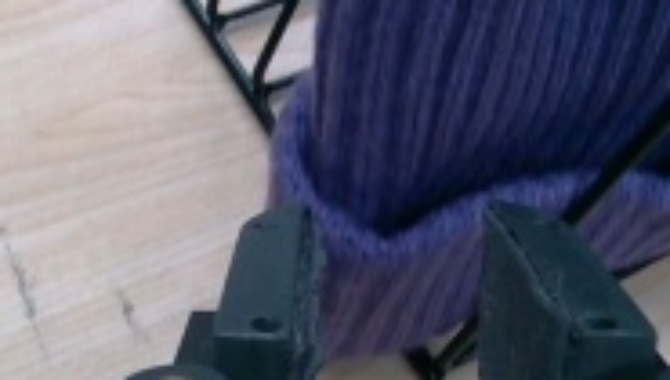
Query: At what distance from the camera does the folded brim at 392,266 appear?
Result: The folded brim at 392,266 is at a depth of 13.2 cm.
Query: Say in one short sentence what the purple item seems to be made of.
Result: It seems to be made of a ribbed knit fabric, like wool or acrylic yarn.
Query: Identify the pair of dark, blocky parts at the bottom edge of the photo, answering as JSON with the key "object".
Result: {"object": "gripper jaws"}
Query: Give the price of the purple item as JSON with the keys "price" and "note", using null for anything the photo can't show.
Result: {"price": null, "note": "The photo doesn't show what it cost, so I can't tell."}
